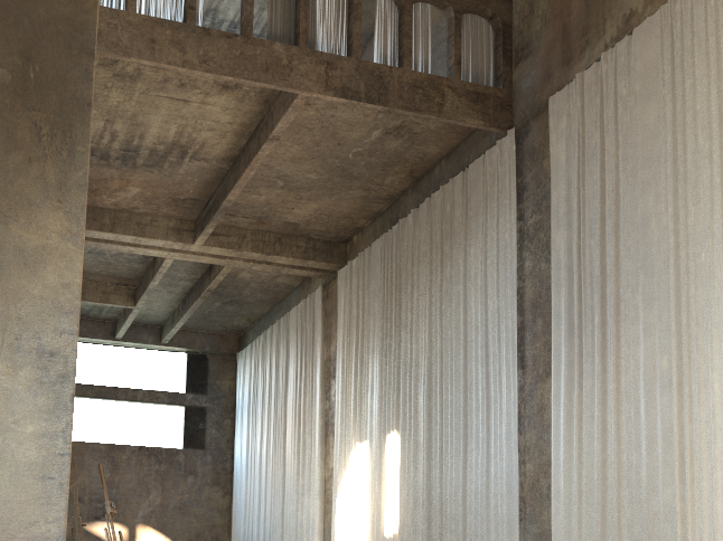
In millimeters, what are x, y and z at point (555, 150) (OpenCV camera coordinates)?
(2812, -1700, 15196)

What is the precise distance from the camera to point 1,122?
654 centimetres

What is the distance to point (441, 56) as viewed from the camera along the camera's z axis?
19.8 meters

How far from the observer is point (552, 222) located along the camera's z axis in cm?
1495

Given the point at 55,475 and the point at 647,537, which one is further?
the point at 647,537

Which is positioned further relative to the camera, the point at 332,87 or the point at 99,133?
the point at 99,133

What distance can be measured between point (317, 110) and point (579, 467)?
7.68 meters

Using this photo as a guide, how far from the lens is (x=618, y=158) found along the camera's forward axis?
13.7 metres

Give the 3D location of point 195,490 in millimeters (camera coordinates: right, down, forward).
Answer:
(-5146, 6758, 29716)

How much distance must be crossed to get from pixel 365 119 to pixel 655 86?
18.7 feet

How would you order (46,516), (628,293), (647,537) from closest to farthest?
(46,516)
(647,537)
(628,293)

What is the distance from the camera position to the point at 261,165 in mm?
19429

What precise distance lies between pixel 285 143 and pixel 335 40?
2636 millimetres

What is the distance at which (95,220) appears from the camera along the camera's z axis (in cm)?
2127

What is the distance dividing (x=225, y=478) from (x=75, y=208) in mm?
24735

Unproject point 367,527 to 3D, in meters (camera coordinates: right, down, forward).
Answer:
(0.15, 5.16, 19.47)

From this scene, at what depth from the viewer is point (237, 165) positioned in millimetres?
18901

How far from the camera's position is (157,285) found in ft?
87.1

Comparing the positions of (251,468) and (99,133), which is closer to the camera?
(99,133)

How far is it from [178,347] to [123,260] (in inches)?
254

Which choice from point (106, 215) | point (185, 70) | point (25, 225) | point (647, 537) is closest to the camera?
point (25, 225)

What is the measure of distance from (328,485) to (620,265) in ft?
36.5

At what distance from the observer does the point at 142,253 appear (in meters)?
22.5
